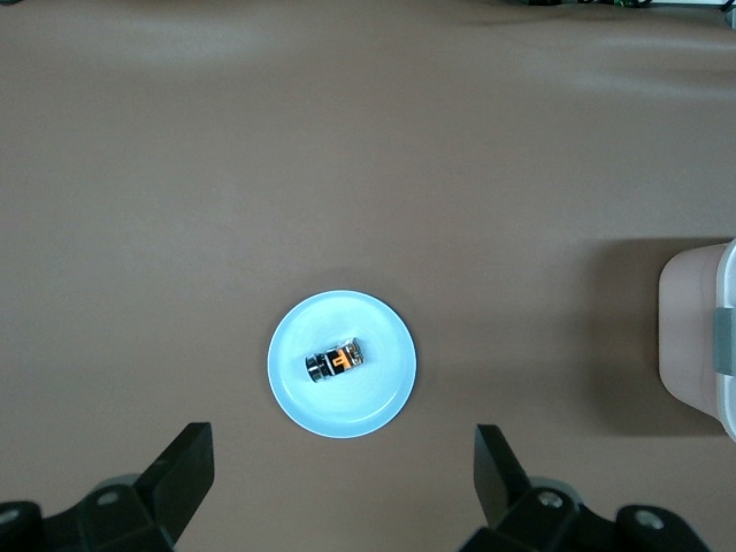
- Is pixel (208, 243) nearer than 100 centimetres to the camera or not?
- yes
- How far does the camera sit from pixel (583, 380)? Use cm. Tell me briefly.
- Pixel (583, 380) is at a depth of 57.6 centimetres.
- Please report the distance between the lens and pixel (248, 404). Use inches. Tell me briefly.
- Seen from the camera, pixel (248, 404) lies at a depth of 22.6 inches.
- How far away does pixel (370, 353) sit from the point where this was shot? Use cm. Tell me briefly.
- The z-distance from the camera to pixel (370, 353) is 57.2 centimetres.
